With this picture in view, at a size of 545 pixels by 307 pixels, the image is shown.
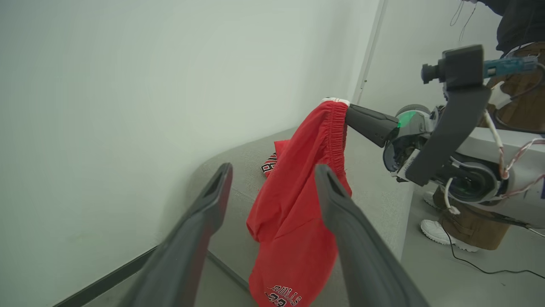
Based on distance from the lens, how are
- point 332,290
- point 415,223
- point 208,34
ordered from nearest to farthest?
point 332,290, point 208,34, point 415,223

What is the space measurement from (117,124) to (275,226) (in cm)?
39.4

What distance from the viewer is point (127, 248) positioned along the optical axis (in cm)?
55.9

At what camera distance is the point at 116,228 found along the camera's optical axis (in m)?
0.512

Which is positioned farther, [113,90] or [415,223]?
[415,223]

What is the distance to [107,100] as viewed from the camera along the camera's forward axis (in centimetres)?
40.0

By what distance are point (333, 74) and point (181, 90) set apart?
93.2 centimetres

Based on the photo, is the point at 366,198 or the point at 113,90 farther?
the point at 366,198

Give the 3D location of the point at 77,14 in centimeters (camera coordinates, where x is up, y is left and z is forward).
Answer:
(24.5, 32.4, 31.7)

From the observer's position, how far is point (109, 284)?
53.9cm

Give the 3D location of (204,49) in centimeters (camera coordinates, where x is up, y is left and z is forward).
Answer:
(29.0, 17.6, 52.3)

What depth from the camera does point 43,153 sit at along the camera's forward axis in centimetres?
34.6

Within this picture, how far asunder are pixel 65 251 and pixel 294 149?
55.7 cm

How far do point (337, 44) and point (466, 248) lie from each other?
1162 mm

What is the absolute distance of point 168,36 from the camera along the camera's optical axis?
1.458ft

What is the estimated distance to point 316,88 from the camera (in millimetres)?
1091

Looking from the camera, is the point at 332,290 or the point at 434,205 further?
the point at 434,205

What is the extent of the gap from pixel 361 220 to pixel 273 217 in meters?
0.255

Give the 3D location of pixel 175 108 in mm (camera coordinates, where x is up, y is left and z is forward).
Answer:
(137, 249, 522)

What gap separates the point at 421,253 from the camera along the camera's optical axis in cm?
87.4

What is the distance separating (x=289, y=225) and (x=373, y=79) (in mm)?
1264

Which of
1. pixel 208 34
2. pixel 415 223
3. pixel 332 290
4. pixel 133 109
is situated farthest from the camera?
pixel 415 223

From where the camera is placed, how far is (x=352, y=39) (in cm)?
120.4
